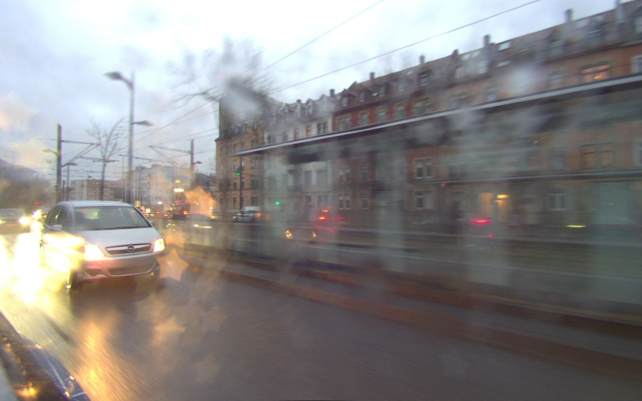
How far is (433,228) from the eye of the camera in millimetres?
17322

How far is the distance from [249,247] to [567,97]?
20.1ft

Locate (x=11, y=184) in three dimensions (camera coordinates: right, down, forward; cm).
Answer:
(-5369, -253, 5877)

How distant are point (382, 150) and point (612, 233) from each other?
13.9ft

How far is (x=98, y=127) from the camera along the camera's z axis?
17.7 meters

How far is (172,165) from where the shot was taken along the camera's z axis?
3198 cm

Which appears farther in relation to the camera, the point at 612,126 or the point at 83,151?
the point at 83,151

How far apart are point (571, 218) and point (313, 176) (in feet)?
152

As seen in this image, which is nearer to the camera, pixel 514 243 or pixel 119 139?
pixel 514 243

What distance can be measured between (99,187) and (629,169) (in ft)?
65.4

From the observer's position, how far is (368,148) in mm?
7291

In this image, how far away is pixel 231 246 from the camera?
8.05 m

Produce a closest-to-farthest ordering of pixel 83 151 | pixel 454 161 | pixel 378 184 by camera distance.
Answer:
pixel 83 151
pixel 454 161
pixel 378 184

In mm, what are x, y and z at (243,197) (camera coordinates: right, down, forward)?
(-13206, -240, 61217)

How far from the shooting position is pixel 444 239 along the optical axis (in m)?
13.8

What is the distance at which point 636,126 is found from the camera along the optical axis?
138 inches

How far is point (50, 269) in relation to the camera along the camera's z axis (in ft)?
25.8

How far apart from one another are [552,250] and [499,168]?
33.6 meters

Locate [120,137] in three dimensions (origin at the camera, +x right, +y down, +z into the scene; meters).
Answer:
(-10.58, -3.25, 18.02)

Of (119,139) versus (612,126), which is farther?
(119,139)

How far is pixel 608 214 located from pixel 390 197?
38.1 m

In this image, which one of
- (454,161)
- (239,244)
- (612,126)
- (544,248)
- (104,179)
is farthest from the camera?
(454,161)

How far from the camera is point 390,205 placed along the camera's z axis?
1621 inches
